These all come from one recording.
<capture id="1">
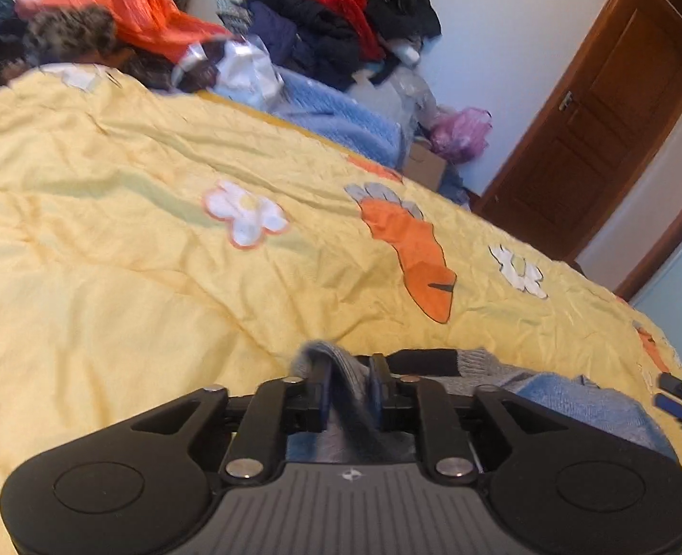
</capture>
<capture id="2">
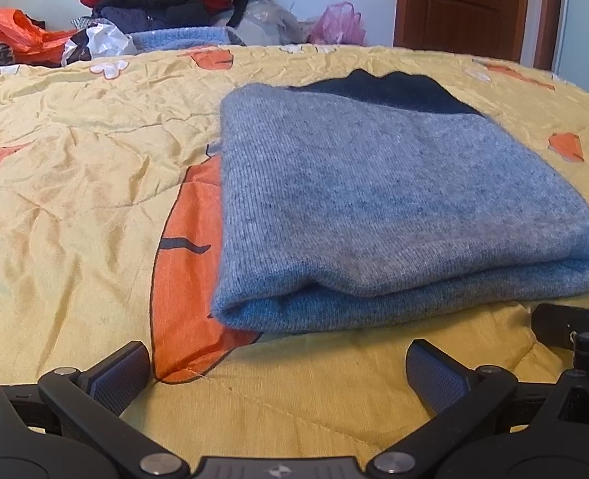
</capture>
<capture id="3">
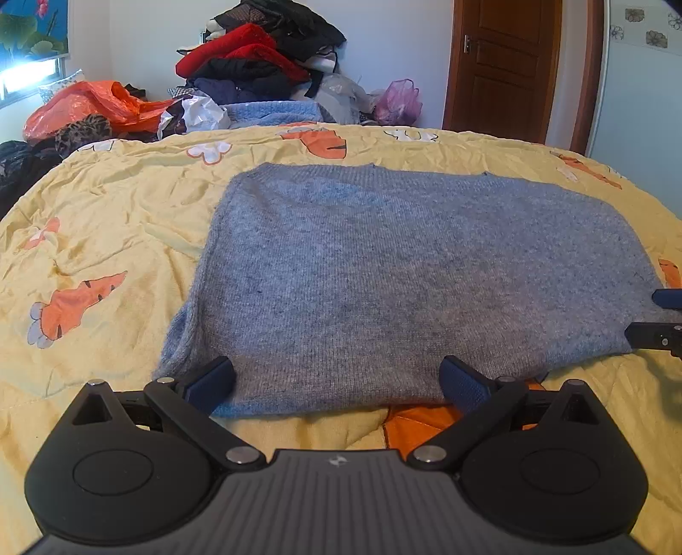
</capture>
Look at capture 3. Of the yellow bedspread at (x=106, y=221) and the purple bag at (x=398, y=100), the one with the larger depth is the purple bag.
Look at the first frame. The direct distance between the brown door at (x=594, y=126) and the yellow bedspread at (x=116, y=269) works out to 245 centimeters.
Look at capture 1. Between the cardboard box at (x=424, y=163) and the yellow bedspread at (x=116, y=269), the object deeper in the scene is the cardboard box.
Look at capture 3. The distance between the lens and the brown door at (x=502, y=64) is 167 centimeters.
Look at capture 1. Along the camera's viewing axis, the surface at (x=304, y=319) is 22 centimeters out.
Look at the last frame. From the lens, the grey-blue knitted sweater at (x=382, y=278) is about 18 centimeters away.
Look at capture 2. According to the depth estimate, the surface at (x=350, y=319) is 15 centimeters from the camera.
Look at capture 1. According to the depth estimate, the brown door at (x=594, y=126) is 167 centimeters from the camera.
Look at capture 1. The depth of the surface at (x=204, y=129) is 33 centimeters.
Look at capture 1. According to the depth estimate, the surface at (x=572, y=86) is 156 centimeters from the camera.
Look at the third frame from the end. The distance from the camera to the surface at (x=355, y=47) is 119 centimeters.
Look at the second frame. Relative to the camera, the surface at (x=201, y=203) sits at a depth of 23 centimeters.
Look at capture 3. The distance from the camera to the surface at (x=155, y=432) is 6 centimeters.
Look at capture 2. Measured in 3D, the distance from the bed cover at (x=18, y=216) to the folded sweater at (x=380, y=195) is 22 centimeters.
